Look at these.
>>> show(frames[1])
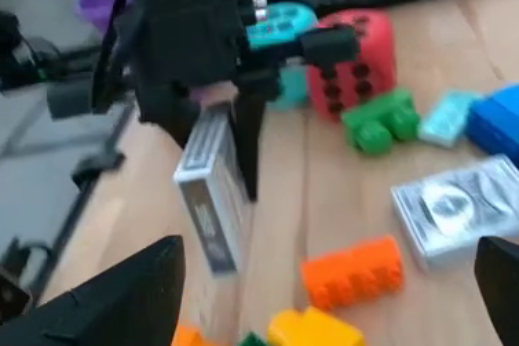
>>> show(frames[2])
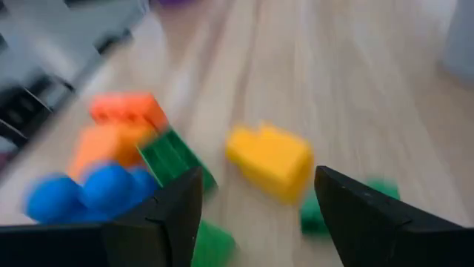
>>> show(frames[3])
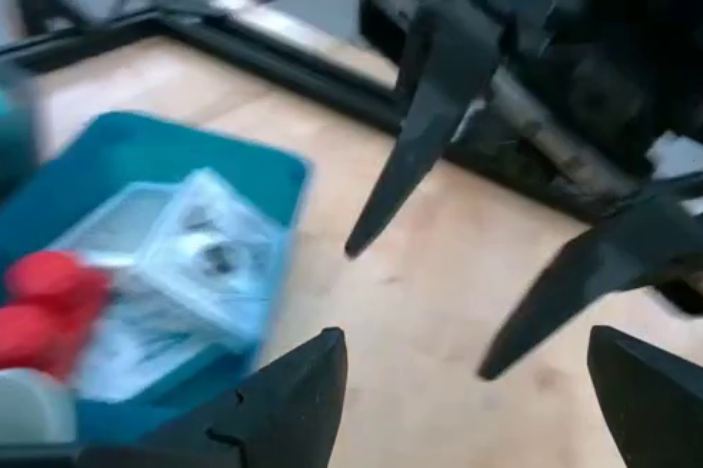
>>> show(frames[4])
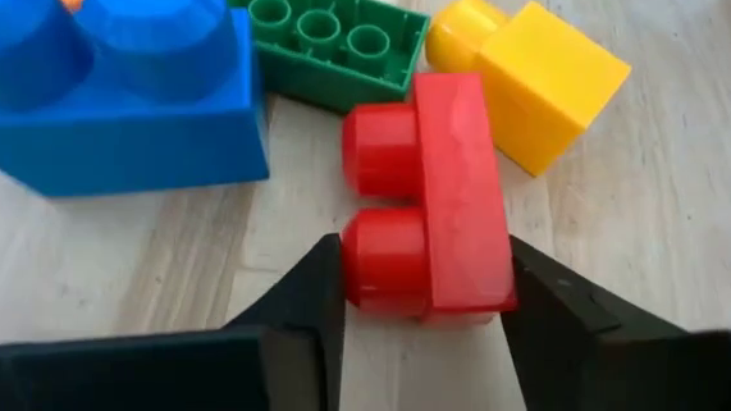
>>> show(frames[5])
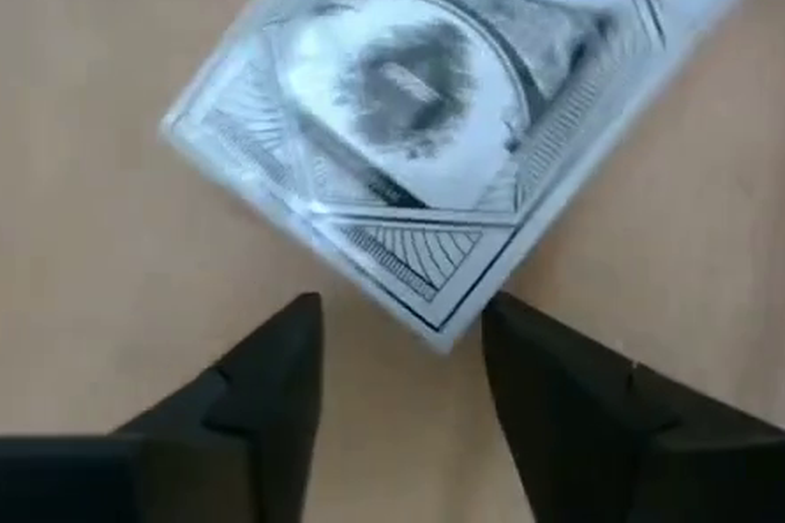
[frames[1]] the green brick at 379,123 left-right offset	right: 6.5 centimetres
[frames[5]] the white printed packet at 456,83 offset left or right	right: 0.9 centimetres
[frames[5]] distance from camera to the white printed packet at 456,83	10.0 centimetres
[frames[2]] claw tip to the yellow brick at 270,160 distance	3.7 centimetres
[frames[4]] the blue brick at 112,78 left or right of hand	left
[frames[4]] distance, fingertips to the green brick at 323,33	7.4 centimetres
